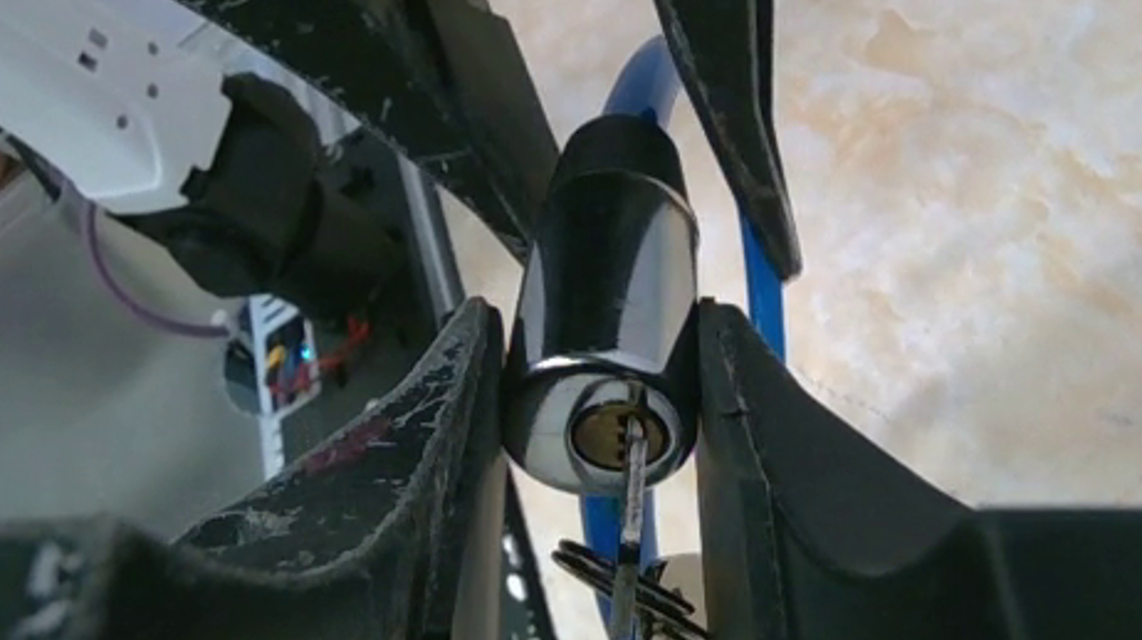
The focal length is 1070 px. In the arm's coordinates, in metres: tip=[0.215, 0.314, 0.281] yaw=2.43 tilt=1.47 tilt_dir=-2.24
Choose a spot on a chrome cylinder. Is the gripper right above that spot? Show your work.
Chrome cylinder: at (604, 337)
Going straight down, the gripper lands at: (617, 325)
Offset right in the picture ≈ 0.006 m
Offset up in the picture ≈ -0.010 m
Picture right, in the arm's axes = (cos(yaw), sin(yaw)) = (cos(2.43), sin(2.43)) = (-0.757, 0.653)
Picture up, in the arm's axes = (-sin(yaw), cos(yaw)) = (-0.653, -0.757)
Move = offset right × picture right + offset up × picture up = 0.006 × (-0.757, 0.653) + (-0.010) × (-0.653, -0.757) = (0.002, 0.011) m
New position = tip + move = (0.215, 0.314) + (0.002, 0.011) = (0.217, 0.325) m
Length of the move = √(0.002² + 0.011²) = 0.011 m
Lined up (within 0.02 m)? 0.011 < 0.02, so yes
